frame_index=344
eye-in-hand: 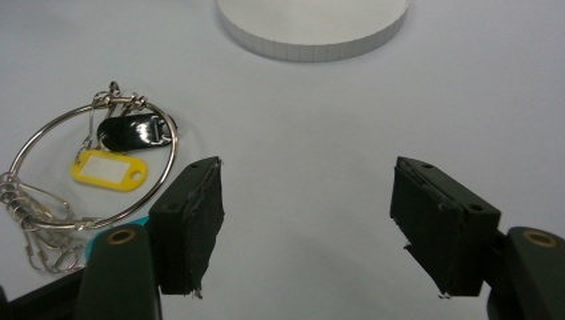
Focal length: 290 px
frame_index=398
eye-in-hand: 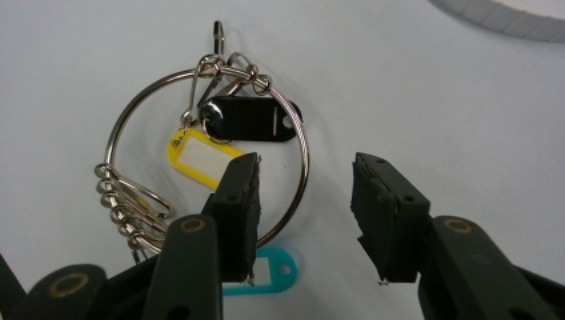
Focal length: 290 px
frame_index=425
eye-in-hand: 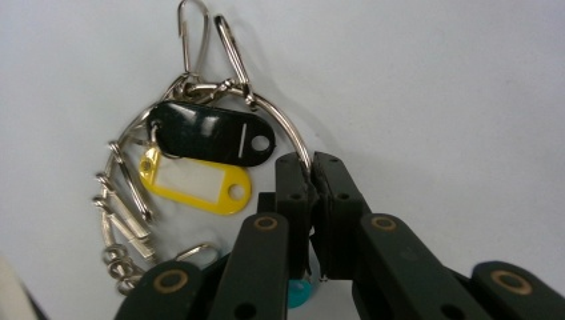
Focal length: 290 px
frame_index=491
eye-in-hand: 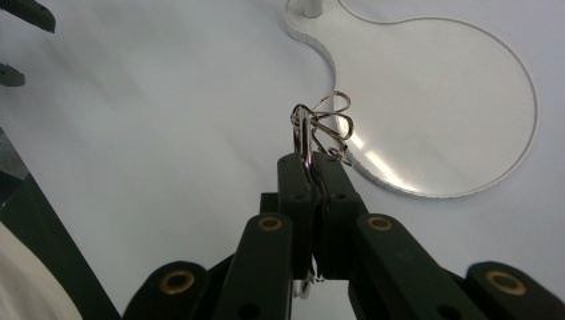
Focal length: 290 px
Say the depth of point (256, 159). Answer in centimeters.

That's 27.8 centimetres.

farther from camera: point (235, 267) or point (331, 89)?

Point (331, 89), by depth.

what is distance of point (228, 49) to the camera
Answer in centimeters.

Close to 30.6 centimetres.

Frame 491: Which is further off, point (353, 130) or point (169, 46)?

It would be point (169, 46).

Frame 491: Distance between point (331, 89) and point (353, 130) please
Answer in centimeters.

Roughly 5.3 centimetres in a straight line.

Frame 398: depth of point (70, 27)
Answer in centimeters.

Around 16.5 centimetres.

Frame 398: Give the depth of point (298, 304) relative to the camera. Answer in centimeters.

Roughly 13.4 centimetres from the viewpoint.

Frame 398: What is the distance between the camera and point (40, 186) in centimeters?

Somewhere near 15.5 centimetres.

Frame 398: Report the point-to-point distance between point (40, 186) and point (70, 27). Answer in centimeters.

They're about 9.1 centimetres apart.

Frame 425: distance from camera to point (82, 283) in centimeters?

I'd estimate 13.7 centimetres.

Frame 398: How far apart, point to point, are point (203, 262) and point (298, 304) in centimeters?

They're about 9.4 centimetres apart.

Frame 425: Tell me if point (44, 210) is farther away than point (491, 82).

Yes.

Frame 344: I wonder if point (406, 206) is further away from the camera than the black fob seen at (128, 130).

No.

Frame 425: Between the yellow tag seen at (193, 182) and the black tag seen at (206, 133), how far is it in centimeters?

Straight line: 2.4 centimetres.

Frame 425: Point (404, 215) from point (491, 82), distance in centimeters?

5.7 centimetres or so.

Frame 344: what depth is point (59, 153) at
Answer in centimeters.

Depth: 19.0 centimetres.

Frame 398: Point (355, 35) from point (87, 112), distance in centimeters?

Around 14.9 centimetres.

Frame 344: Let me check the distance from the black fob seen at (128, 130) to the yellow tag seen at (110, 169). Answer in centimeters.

roughly 2.5 centimetres

